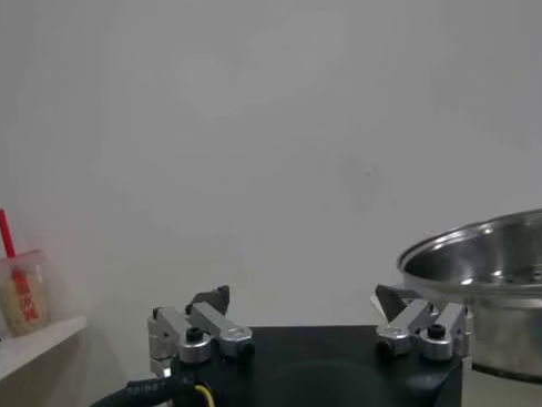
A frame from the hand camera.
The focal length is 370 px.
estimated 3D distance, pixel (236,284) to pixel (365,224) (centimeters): 26.1
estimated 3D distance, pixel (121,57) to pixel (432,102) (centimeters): 57.1
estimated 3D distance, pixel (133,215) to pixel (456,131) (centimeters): 60.8
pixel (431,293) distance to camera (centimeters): 30.8
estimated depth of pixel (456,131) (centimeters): 62.9
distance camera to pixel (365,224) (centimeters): 65.3
